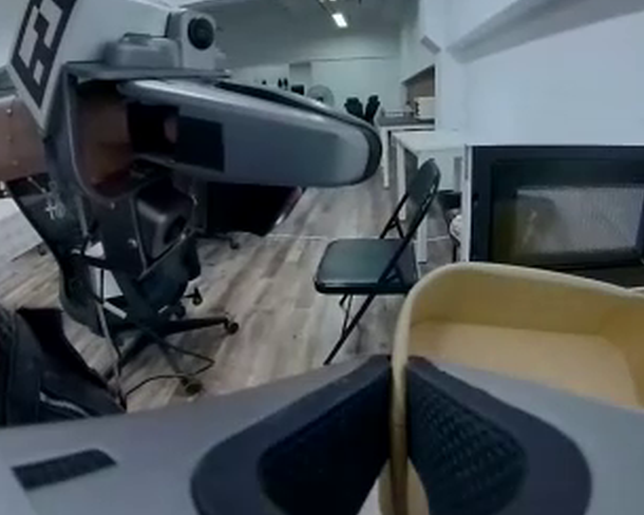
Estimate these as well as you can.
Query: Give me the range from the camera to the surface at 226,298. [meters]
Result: 2.028
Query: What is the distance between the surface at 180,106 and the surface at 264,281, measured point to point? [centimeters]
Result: 209.2
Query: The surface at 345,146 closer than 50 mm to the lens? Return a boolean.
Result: false
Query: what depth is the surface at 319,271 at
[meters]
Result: 1.311
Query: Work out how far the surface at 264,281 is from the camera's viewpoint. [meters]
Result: 2.172
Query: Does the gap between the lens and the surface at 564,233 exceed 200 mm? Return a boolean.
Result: true
